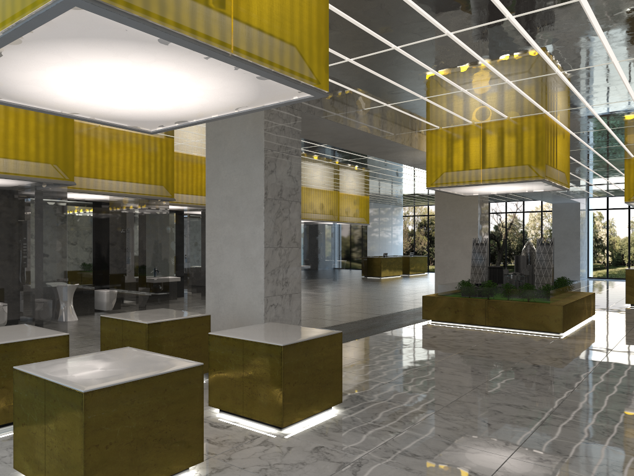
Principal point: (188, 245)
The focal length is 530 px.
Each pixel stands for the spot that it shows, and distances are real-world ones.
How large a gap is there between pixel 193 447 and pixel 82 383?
4.98ft

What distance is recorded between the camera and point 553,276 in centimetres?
1629

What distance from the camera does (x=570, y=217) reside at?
36811mm

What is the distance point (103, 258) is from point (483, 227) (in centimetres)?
1501

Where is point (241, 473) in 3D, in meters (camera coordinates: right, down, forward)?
(0.55, 2.41, 5.60)

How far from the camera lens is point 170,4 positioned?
4293mm

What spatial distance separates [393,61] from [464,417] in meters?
6.45

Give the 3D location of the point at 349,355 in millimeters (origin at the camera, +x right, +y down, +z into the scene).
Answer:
(3517, 2395, 11579)

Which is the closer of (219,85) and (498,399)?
(219,85)

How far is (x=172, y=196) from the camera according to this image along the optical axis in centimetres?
1738

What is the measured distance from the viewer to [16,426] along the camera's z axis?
17.8 ft

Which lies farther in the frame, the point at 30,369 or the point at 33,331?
the point at 33,331

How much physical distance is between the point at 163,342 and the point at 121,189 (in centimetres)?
796

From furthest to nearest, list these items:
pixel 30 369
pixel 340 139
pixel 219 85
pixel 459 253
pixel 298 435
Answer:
pixel 459 253
pixel 340 139
pixel 298 435
pixel 219 85
pixel 30 369

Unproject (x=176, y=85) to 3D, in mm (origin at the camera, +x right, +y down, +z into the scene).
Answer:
(-123, -1742, 5753)

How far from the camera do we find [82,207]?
17.6 meters

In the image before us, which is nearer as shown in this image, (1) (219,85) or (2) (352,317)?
(1) (219,85)

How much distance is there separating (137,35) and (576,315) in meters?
16.5

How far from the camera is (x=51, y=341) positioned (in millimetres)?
7301

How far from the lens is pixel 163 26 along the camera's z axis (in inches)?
167

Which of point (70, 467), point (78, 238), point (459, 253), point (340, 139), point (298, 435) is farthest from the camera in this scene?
point (459, 253)

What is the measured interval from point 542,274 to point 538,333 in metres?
2.67

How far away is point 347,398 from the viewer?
27.3 ft
